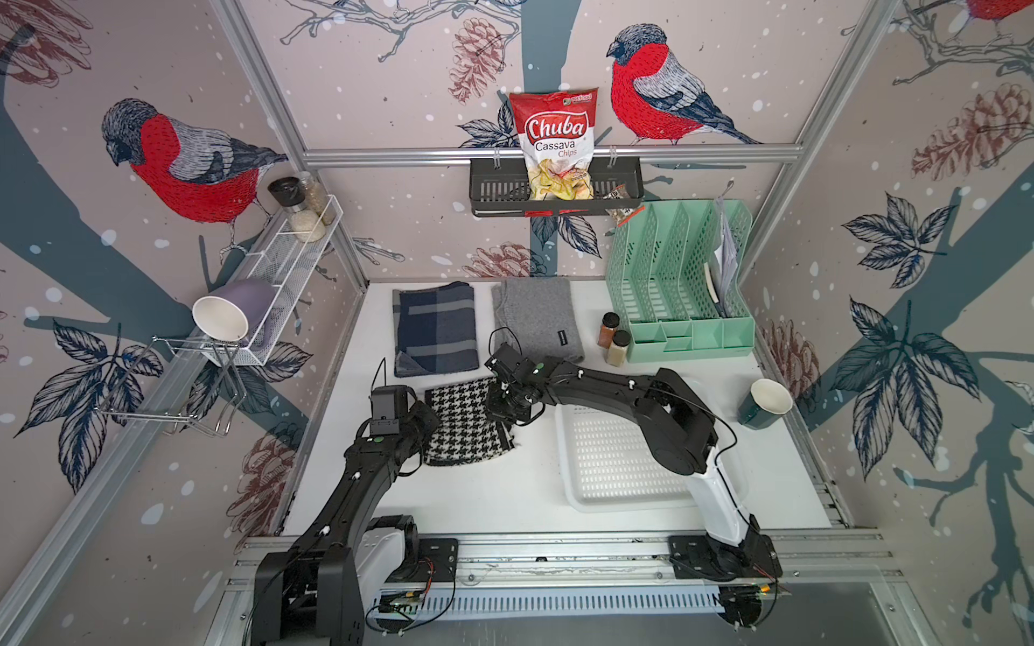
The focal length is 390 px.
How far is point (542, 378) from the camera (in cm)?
68.5
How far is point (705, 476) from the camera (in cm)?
55.9
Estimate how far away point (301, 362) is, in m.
0.98
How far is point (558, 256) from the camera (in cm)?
123.8
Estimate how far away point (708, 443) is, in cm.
57.8
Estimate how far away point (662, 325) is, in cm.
100.8
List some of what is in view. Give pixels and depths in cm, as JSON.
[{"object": "navy plaid folded scarf", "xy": [434, 327], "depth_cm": 109.4}, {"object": "green plastic file organizer", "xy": [673, 270], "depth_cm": 111.3}, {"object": "purple white cup", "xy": [231, 311], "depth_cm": 61.5}, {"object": "wire cup holder rack", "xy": [197, 382], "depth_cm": 68.5}]
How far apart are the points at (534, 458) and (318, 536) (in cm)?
50.5
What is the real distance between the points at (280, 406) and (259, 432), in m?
0.07
